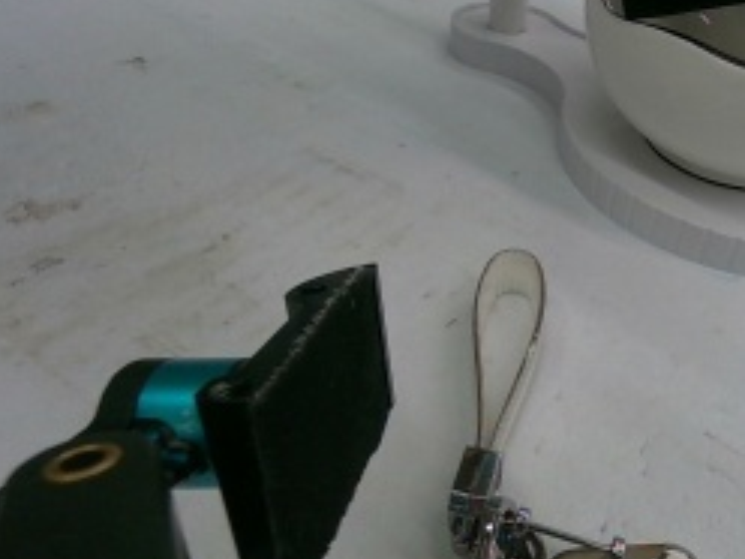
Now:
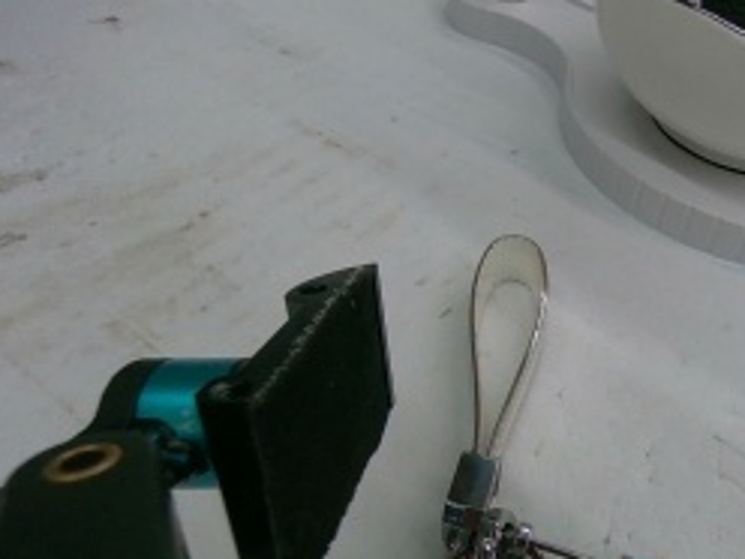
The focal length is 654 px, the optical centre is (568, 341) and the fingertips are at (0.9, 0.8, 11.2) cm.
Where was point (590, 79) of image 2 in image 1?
[585, 103]
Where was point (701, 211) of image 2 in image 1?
[691, 224]
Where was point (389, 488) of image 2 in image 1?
[395, 483]
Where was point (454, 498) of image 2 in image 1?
[459, 487]
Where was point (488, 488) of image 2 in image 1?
[490, 479]
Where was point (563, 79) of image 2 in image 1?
[560, 104]
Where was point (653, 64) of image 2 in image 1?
[642, 88]
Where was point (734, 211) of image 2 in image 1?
[723, 223]
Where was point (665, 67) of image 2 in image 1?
[653, 90]
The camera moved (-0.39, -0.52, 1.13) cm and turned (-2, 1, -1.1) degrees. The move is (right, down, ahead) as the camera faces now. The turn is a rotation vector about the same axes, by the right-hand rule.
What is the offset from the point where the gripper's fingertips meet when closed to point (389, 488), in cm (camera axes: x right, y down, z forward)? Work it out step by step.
Same point in image 1: (395, 483)
Lens distortion: small
With the camera's turn undone = (395, 483) rotated by (2, -1, 1.1) degrees = (381, 456)
Disparity in y = 456 - 488 = -32 px
Pixels from centre = 456 - 341 = 115 px
Depth = (focal length * move down - pixels from centre * move ahead) / disparity = (654 * (-0.52) - 115 * 1.13) / (-32) = (-340.08 - 129.95) / (-32) = -470.03 / (-32) = 14.7 cm
Right of the camera = (x - centre x) * depth / focal length = (389 - 568) * 14.7 / 654 = -4.0 cm
Down from the camera = (y - centre y) * depth / focal length = (488 - 341) * 14.7 / 654 = 3.3 cm
From the fingertips = (right, down, depth) - fingertips = (-4.0, 3.3, 14.7) - (0.9, 0.8, 11.2) = (-4.9, 2.5, 3.5) cm
Would the fingertips close on that exact spot? no
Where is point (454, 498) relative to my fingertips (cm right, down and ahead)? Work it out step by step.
Same point in image 1: (459, 487)
Lens distortion: small
With the camera's turn undone = (459, 487) rotated by (2, -1, 1.1) degrees = (445, 461)
Disparity in y = 461 - 498 = -37 px
Pixels from centre = 461 - 341 = 120 px
Depth = (focal length * move down - pixels from centre * move ahead) / disparity = (654 * (-0.52) - 120 * 1.13) / (-37) = (-340.08 - 135.6) / (-37) = -475.68 / (-37) = 12.9 cm
Right of the camera = (x - centre x) * depth / focal length = (454 - 568) * 12.9 / 654 = -2.2 cm
Down from the camera = (y - centre y) * depth / focal length = (498 - 341) * 12.9 / 654 = 3.1 cm
From the fingertips = (right, down, depth) - fingertips = (-2.2, 3.1, 12.9) - (0.9, 0.8, 11.2) = (-3.1, 2.3, 1.7) cm
Would the fingertips close on that exact spot? no
